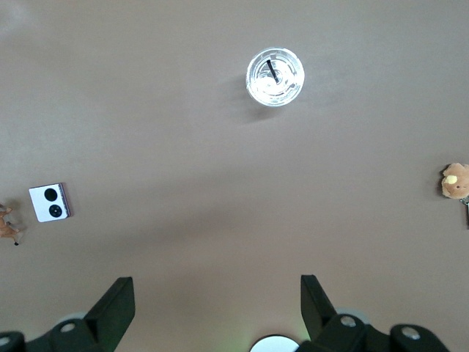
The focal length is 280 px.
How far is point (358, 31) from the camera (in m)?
0.586
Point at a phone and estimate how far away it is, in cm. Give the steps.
Location: (49, 202)
Edge pixels: (44, 185), (55, 220)
Size in pixels = sqrt((55 - 44)^2 + (220 - 185)^2) = 37 px
True size ≈ 8.6 cm
Depth = focal length * true size / size in pixels = 280 * 8.6 / 37 = 65.1 cm
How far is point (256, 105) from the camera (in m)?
0.623
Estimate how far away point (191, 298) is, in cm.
71.4
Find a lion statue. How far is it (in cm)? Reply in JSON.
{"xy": [4, 226], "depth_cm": 67.4}
